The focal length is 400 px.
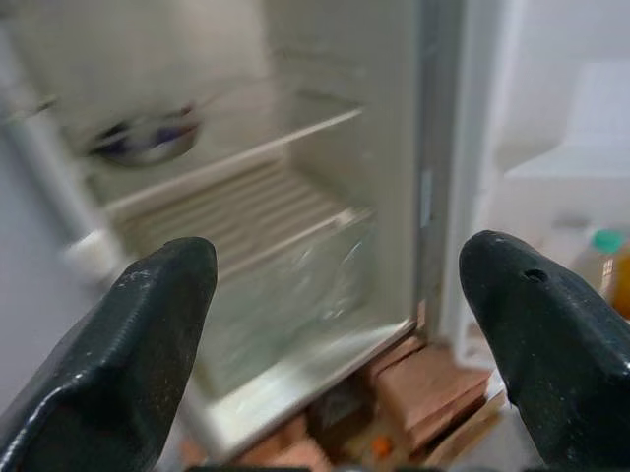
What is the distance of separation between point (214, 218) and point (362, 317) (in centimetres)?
32.9

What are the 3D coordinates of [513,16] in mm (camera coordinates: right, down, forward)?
(166, -185, 339)

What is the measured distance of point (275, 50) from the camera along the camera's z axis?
27.08 inches

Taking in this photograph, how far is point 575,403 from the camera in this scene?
6.3cm

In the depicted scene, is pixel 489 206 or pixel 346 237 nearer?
pixel 489 206

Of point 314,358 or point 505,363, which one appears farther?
point 314,358

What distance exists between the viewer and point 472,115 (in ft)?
1.348

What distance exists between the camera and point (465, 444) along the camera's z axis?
771 mm

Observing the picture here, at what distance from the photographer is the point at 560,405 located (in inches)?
2.61

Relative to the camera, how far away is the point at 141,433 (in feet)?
0.215

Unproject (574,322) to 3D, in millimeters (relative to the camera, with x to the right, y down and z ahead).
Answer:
(41, 14, 64)

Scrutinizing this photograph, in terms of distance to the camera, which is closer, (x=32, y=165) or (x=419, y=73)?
(x=32, y=165)

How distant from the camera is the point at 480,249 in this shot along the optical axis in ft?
0.312

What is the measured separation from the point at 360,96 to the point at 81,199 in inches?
15.03

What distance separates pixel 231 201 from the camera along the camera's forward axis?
70.7 centimetres

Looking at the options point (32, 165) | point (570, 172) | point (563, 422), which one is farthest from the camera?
point (570, 172)

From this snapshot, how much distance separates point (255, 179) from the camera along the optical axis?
760 millimetres

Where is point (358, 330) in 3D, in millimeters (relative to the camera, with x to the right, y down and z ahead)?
(77, 177, 740)

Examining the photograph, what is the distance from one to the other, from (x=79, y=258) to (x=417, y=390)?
1.896 ft

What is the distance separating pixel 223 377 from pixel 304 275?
213mm

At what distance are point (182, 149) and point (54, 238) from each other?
215 millimetres

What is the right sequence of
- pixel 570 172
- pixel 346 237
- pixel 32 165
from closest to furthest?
pixel 32 165, pixel 570 172, pixel 346 237

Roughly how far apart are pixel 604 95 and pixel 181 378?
1.650 ft
